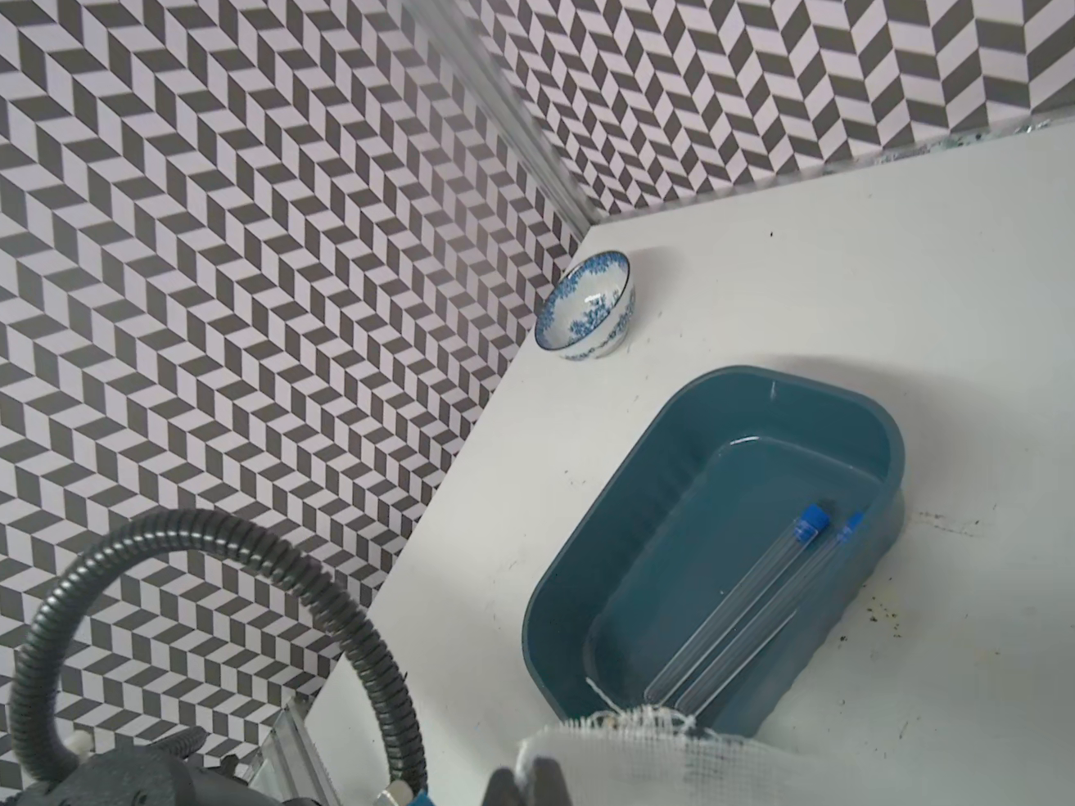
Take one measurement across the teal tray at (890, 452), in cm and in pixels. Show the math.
Actual size ≈ 23.2 cm
Opposite edges: (615, 702), (838, 389)
Apparent size = √((838 − 615)² + (702 − 389)²) = 384 px
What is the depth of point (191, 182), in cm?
52.0
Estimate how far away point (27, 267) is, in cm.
46.9
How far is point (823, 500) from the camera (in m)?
0.352
